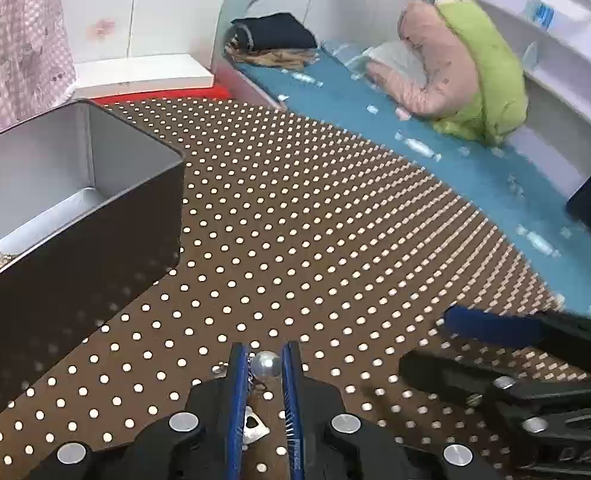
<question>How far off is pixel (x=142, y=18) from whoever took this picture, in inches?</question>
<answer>~46 inches</answer>
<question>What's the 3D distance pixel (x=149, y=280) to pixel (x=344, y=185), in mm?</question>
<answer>~178 millimeters</answer>
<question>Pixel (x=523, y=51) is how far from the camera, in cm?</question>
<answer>~131 centimeters</answer>
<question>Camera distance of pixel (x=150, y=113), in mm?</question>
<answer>~308 millimeters</answer>
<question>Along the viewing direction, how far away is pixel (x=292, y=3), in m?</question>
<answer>~1.44 meters</answer>
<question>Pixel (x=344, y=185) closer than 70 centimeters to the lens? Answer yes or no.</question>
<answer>yes</answer>
